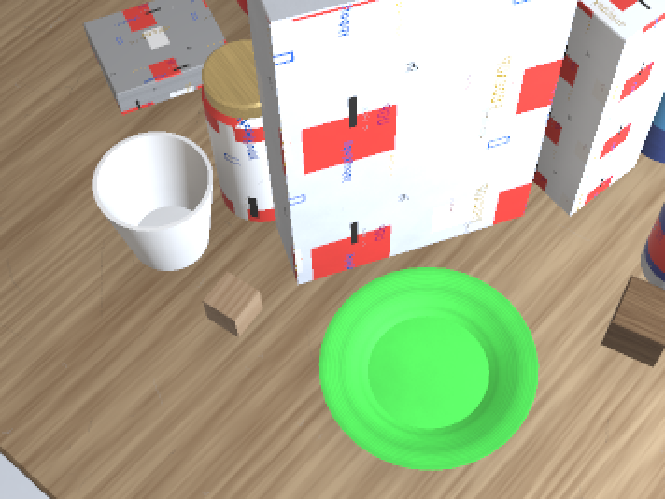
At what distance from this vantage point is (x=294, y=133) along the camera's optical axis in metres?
0.655

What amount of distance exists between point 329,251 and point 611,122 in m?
0.215

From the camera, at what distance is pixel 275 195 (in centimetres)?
78.3

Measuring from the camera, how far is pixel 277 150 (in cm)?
69.5

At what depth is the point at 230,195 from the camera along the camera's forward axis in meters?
0.818

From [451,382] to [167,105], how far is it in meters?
0.318

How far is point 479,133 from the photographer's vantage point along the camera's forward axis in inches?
28.33

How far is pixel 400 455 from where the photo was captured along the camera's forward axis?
0.738m

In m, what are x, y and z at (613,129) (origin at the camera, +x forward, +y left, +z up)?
(0.762, -0.195, 0.083)

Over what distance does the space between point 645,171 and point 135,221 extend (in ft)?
1.278

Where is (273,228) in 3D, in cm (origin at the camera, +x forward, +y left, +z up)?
(84.1, 4.3, 1.5)

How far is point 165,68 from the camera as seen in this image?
881 millimetres

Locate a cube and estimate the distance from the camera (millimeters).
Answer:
(232, 303), 781 millimeters

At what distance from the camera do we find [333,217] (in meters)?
0.751
